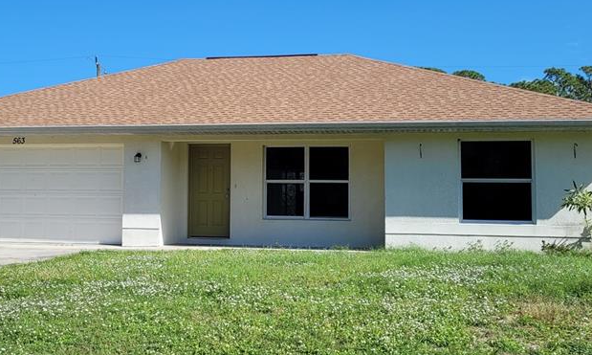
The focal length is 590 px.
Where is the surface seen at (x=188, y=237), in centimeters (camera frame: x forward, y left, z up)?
(1339, 244, -137)

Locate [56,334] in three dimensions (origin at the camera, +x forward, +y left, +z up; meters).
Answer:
(5.02, 2.06, -1.35)

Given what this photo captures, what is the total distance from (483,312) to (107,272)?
471 cm

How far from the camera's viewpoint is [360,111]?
39.3ft

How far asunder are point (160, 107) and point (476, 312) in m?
9.11

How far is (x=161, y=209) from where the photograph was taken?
12.2m

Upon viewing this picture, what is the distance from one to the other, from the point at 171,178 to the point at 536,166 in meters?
7.37

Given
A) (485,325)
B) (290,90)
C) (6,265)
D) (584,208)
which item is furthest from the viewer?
(290,90)

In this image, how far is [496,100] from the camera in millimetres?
12146

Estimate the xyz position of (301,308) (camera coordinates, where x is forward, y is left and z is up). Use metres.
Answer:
(5.76, -0.05, -1.26)

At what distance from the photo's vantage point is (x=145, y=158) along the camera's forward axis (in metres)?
12.2

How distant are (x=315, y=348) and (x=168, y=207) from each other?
8415 mm

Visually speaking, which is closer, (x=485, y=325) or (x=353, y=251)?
(x=485, y=325)

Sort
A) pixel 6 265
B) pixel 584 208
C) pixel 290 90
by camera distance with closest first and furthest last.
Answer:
1. pixel 6 265
2. pixel 584 208
3. pixel 290 90

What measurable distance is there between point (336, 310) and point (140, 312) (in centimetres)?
187

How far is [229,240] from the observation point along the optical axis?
13.0m

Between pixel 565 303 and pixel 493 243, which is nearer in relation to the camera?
pixel 565 303

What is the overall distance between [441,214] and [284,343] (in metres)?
7.40

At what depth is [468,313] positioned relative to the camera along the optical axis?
18.5 feet

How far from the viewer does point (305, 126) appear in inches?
450

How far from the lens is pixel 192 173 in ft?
44.1

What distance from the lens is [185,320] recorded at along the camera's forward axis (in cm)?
537

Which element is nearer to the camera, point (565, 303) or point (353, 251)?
point (565, 303)
